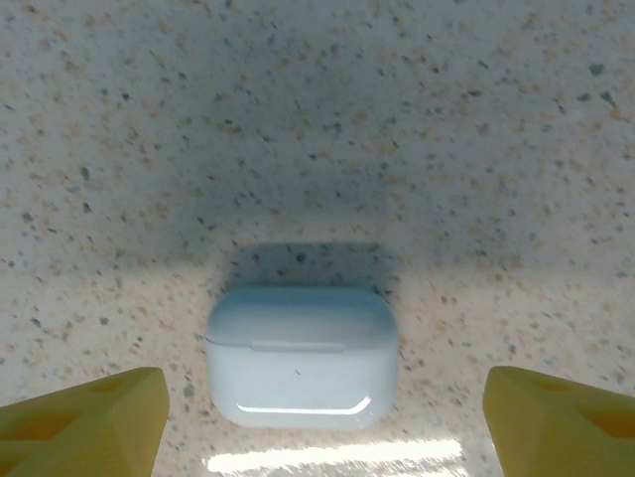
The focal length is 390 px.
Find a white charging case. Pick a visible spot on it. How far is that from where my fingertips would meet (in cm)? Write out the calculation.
Where the fingertips would meet: at (324, 387), depth ≈ 9.3 cm
White charging case: at (304, 356), depth ≈ 11.3 cm
Ahead = object depth − fingertip depth = 11.3 − 9.3 = 2.0 cm
Right of the fingertips ≈ -0.6 cm
Down from the fingertips ≈ -0.2 cm
Distance = √(ahead² + right² + down²) = √(2.0² + (-0.6)² + (-0.2)²) = 2.1 cm
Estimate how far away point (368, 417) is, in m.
0.117
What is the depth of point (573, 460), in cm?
6.2
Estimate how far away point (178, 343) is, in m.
0.136
